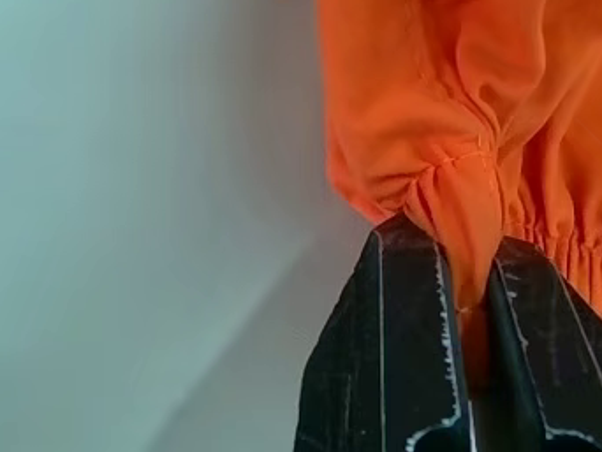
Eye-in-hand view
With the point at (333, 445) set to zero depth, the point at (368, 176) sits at 2.7 cm.
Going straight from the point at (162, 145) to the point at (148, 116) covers 0.5 cm.
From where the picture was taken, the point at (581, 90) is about 10.2 cm away.
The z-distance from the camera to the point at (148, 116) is 10.4 cm.
